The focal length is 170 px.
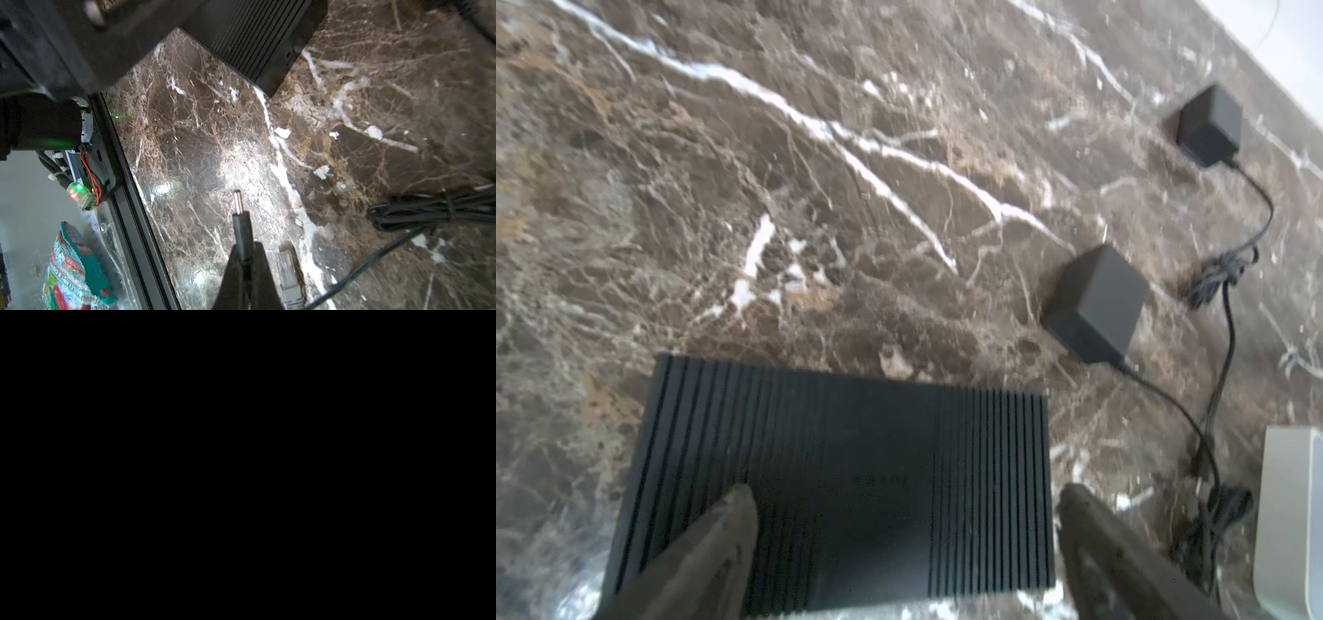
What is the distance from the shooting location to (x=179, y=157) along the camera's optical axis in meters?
0.178

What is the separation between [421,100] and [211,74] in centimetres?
15.2

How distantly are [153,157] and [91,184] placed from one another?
0.100m

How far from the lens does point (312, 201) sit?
12.7 centimetres

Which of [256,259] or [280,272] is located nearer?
[256,259]

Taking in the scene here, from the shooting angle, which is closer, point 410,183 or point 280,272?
point 410,183

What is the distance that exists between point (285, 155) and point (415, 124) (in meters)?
0.079

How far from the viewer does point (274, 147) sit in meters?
0.137

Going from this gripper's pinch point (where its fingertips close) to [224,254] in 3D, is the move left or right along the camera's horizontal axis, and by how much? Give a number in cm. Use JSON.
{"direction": "left", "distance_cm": 2.0}

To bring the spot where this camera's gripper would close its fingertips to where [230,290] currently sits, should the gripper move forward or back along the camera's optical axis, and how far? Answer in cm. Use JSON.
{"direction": "back", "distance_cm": 3.1}

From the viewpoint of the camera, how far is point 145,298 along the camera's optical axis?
203mm

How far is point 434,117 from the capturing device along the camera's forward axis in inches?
3.90

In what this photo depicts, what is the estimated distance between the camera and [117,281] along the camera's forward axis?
0.217m

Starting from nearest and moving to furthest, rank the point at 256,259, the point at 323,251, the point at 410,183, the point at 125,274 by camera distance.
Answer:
the point at 256,259, the point at 410,183, the point at 323,251, the point at 125,274

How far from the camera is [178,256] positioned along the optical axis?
0.183 m

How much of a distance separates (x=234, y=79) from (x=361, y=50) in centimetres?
9.3

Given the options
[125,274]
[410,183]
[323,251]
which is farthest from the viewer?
[125,274]

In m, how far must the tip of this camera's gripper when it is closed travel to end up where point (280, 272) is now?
0.061

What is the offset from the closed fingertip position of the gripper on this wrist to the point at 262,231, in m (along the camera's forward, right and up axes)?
(0.049, 0.013, -0.010)

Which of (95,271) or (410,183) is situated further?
(95,271)

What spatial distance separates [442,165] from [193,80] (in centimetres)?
19.2

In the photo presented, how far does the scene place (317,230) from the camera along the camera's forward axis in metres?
0.126

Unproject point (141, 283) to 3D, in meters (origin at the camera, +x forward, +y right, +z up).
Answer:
(0.207, -0.127, -0.145)

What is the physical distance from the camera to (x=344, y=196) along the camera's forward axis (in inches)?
4.66

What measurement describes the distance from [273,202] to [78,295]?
25.7cm

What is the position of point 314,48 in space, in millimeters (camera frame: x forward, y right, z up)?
(124, 47, 70)

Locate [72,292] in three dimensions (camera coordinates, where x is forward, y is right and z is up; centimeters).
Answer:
(20.5, -20.8, -15.4)
